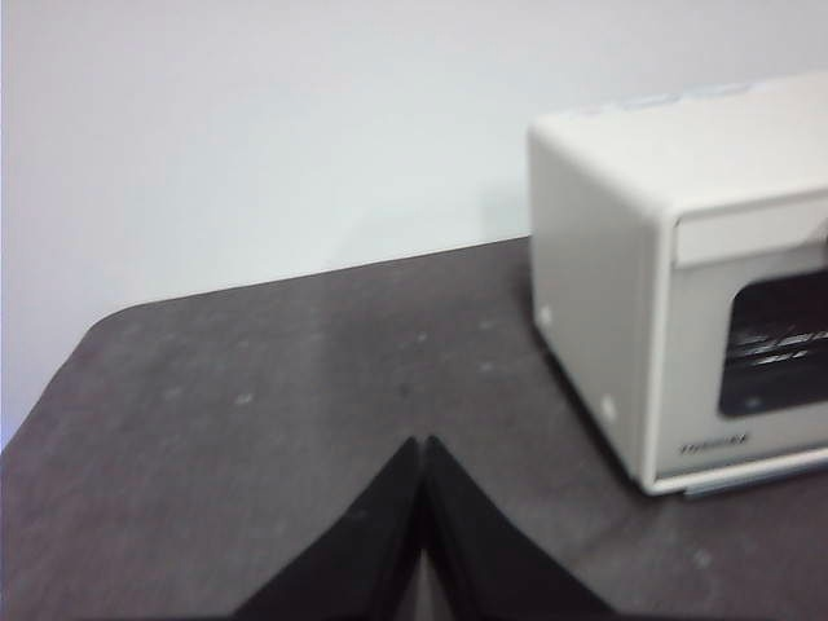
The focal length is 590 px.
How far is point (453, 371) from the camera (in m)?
0.524
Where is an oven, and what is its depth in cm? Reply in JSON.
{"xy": [687, 286], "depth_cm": 27.8}
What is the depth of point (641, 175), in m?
0.294
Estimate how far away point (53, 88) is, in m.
0.606
